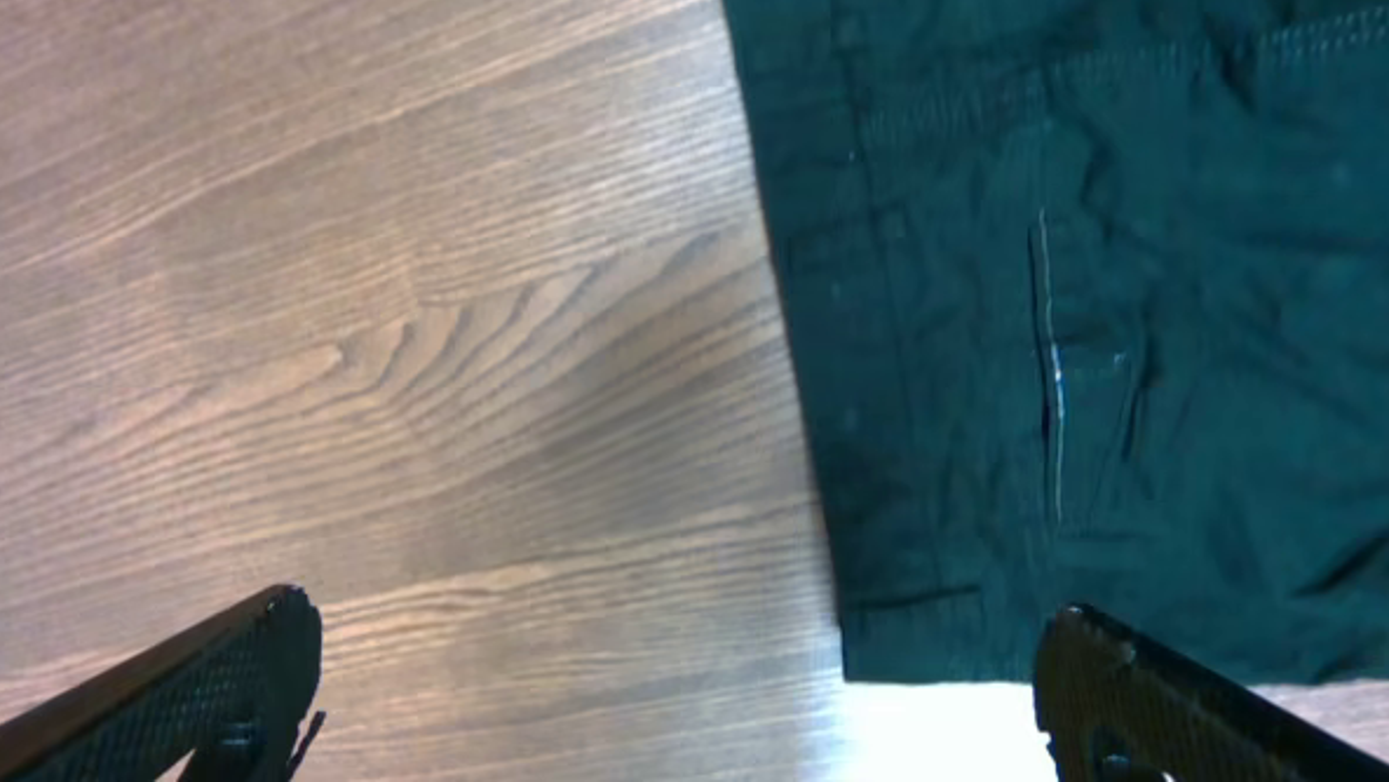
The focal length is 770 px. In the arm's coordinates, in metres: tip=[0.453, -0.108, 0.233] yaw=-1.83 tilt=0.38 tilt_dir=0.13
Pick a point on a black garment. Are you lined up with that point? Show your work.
Black garment: pixel (1089, 125)
Spot straight below the gripper: (763, 382)
Gap right in the image ~ 0.124 m
Gap up in the image ~ 0.104 m
Image right, in the arm's axes = (cos(yaw), sin(yaw)) = (cos(-1.83), sin(-1.83)) = (-0.256, -0.967)
Image up, in the arm's axes = (-sin(yaw), cos(yaw)) = (0.967, -0.256)
Move = gap right * image right + gap up * image up = 0.124 * (-0.256, -0.967) + 0.104 * (0.967, -0.256) = (0.069, -0.147) m
New position = tip + move = (0.453, -0.108) + (0.069, -0.147) = (0.522, -0.255) m
Distance to move = sqrt(0.069**2 + (-0.147)**2) = 0.162 m
Lined up (within 0.02 m)? 0.162 >= 0.02, so no
